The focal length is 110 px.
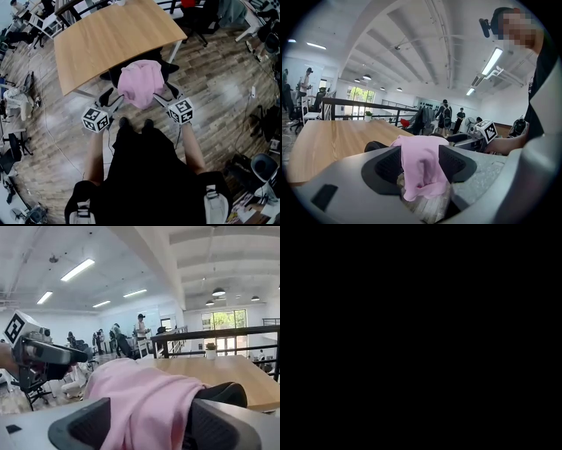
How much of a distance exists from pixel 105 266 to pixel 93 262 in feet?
6.390

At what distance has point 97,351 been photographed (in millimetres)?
6583

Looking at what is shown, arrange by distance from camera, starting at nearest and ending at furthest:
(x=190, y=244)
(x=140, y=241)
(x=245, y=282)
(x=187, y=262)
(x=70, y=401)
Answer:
(x=140, y=241) < (x=70, y=401) < (x=190, y=244) < (x=187, y=262) < (x=245, y=282)

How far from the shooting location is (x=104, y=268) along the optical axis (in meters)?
4.192

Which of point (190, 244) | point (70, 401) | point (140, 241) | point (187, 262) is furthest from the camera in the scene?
point (187, 262)

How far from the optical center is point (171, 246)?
3.130 m

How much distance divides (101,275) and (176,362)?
5.111 metres

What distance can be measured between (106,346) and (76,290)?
3.511m

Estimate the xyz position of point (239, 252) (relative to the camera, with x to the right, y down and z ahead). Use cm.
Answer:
(373.2, -341.4, 291.7)

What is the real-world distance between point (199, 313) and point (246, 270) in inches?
134.60

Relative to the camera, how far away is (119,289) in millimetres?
6194

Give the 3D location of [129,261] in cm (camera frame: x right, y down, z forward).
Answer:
(-43.4, -292.0, 395.4)

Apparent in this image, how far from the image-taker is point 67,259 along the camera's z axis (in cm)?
304.4

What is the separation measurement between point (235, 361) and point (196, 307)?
20.714 feet

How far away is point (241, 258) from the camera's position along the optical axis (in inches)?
118.46

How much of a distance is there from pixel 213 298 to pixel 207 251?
3.233 metres

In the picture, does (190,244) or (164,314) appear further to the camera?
(164,314)

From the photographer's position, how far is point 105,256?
3.434 meters

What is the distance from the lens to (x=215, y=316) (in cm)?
584.2

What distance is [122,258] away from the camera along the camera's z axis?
374.3 cm

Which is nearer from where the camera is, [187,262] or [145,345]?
[145,345]

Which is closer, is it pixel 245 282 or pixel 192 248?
pixel 192 248

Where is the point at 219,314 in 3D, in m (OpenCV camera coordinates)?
(4.669, -1.428, 5.780)
